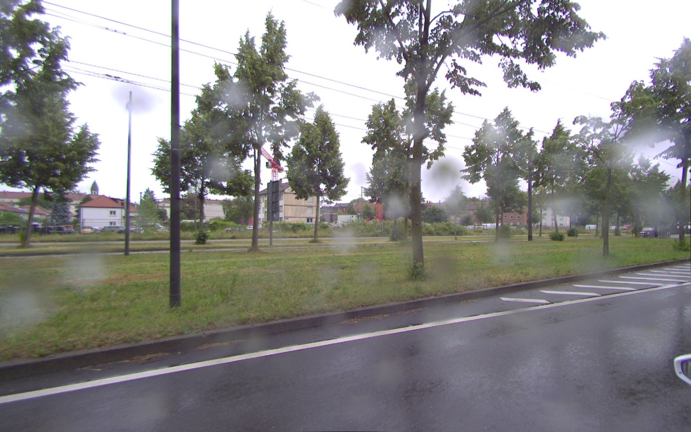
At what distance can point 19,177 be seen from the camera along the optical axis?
21578 millimetres

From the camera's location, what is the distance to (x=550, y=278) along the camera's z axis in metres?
8.80

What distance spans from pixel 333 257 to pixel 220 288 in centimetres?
753

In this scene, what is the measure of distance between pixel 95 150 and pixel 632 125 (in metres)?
27.8

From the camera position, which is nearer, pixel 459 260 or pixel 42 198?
pixel 459 260

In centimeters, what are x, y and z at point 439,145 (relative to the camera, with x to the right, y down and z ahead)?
(638, -494, 2482)

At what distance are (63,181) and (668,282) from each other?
28345 mm

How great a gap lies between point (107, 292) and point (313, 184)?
2604 centimetres

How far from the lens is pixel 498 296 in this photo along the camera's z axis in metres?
7.41

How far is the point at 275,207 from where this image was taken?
27.4m

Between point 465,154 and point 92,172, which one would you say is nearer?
point 92,172

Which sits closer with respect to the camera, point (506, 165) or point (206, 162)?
point (206, 162)

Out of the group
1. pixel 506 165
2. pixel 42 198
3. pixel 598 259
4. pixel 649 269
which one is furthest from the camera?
pixel 506 165

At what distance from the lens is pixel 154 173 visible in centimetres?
2593

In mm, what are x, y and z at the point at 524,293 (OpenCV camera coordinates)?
(3821, 1574, 7694)

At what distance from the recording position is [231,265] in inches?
480

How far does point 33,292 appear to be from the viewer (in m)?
7.25

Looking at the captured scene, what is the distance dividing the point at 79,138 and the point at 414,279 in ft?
77.9

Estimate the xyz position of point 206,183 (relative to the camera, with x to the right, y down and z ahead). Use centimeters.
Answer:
(-1115, -269, 2786)

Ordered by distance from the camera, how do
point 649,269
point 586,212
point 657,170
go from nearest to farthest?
1. point 649,269
2. point 657,170
3. point 586,212

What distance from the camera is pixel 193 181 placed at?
85.0 ft

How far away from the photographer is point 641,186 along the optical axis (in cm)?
4433

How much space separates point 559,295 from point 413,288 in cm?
328
